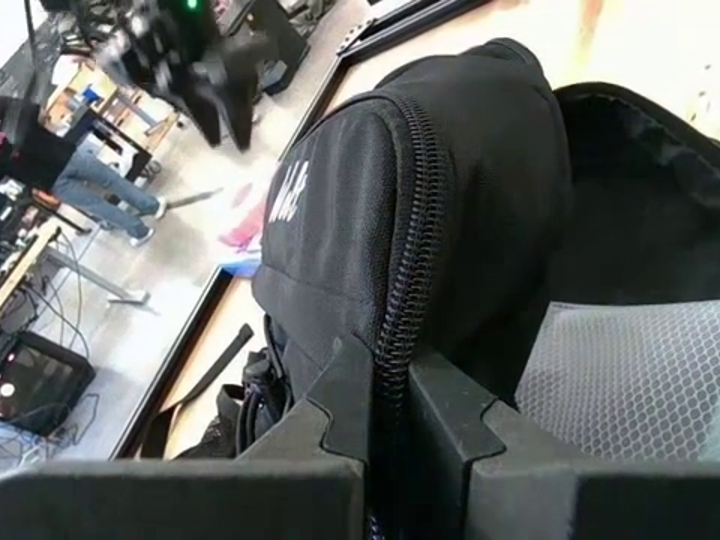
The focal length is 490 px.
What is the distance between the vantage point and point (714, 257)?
0.745 feet

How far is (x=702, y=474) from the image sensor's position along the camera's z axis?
0.117 feet

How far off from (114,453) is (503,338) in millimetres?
586

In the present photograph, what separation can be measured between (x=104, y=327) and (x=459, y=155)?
3629 millimetres

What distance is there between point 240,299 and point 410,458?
1.767 feet

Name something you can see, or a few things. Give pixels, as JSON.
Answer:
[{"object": "grey mesh pouch", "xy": [650, 368]}]

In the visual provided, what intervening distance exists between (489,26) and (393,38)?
18.1cm

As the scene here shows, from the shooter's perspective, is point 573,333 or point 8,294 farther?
point 8,294

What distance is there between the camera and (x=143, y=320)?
9.468 ft

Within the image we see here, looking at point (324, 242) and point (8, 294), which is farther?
point (8, 294)

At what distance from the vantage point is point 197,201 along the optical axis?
11.366ft

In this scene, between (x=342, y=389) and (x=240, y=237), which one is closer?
(x=342, y=389)

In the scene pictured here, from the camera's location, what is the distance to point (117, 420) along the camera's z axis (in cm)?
239.8

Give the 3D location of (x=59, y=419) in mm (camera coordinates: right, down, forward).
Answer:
(-1800, 892, 2799)

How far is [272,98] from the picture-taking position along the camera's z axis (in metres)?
3.67

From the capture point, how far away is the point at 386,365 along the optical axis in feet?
0.30

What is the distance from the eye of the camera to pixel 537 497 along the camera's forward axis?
0.141 ft

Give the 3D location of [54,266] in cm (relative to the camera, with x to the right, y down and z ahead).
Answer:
(-201.7, -2.5, 310.1)
